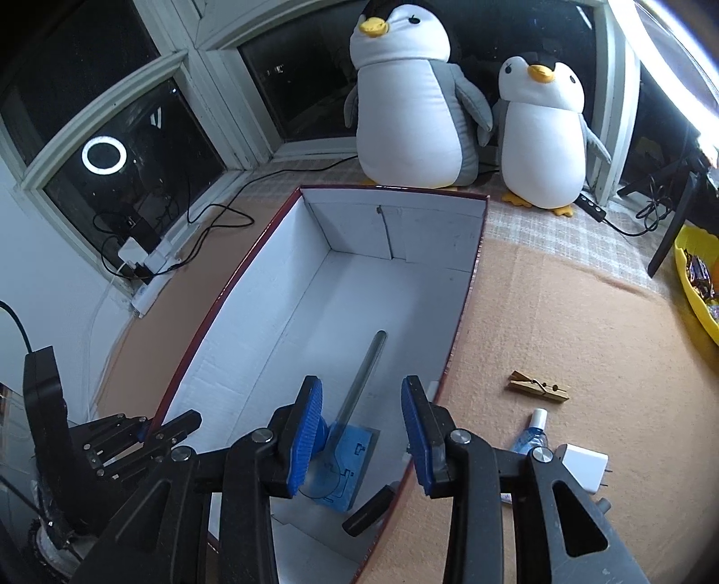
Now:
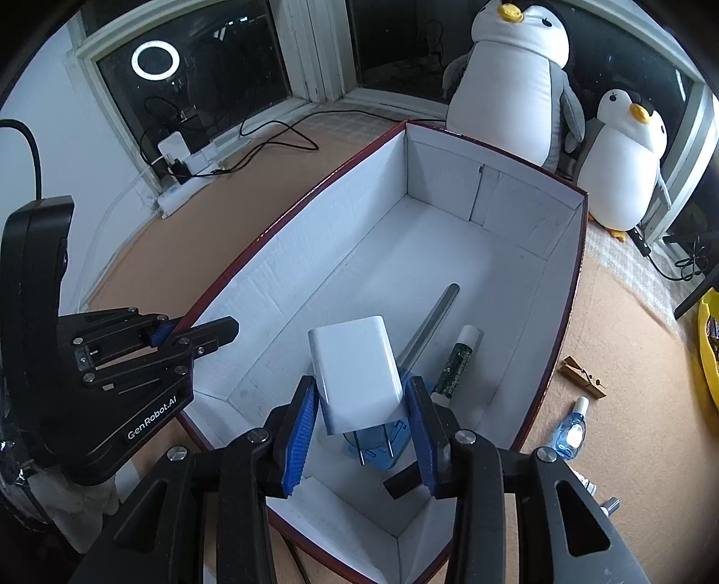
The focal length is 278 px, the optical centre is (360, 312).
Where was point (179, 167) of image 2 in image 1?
[140, 270]
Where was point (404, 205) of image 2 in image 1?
[330, 261]
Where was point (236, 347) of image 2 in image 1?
[206, 430]
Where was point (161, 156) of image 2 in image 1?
[123, 263]
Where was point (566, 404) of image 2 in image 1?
[522, 420]
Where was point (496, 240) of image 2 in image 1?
[421, 269]
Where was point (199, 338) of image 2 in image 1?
[170, 431]
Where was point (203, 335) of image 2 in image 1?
[173, 429]
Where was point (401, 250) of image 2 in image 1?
[330, 310]
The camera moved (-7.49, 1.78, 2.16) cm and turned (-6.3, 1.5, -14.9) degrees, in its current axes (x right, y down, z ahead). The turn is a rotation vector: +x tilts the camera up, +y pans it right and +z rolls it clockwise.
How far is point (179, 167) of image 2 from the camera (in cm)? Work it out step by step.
Match in image 1: (140, 270)
Lens distortion: too large to triangulate
Estimated depth: about 34.3 cm
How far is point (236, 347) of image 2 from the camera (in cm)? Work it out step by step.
Match in image 1: (206, 430)
Lens distortion: too large to triangulate
Estimated depth: about 20.1 cm
